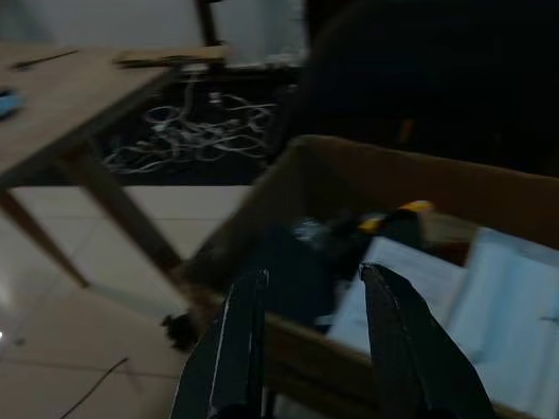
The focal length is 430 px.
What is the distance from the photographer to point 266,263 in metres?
0.493

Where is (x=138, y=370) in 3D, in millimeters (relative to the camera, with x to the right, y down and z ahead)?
(-329, 376, 1003)

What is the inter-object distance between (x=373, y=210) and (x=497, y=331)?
270 mm

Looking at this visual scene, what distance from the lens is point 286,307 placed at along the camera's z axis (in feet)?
1.541

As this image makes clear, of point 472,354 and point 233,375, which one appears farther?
point 472,354

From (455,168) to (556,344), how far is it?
0.235 meters

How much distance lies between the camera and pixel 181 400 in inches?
2.66

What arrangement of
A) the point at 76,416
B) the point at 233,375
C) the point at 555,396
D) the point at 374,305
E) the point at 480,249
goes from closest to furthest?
the point at 233,375, the point at 374,305, the point at 555,396, the point at 480,249, the point at 76,416

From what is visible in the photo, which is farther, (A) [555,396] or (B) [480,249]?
(B) [480,249]

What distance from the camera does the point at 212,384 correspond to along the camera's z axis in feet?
0.227

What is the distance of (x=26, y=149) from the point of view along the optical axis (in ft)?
1.321

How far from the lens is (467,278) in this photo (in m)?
0.420

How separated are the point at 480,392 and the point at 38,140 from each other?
1.457 feet

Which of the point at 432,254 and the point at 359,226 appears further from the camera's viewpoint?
the point at 359,226

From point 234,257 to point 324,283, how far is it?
110 mm

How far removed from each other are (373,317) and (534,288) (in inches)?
15.15

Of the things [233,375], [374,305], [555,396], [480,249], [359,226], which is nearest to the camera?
[233,375]

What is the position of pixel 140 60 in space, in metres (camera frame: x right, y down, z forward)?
(-0.165, -0.175, 0.520)

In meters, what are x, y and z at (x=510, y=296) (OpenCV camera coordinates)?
(0.218, 0.083, 0.409)

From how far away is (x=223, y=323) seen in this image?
82 mm

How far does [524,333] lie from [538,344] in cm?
1.3

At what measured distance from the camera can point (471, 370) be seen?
2.84 inches

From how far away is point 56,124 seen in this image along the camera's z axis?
17.25 inches
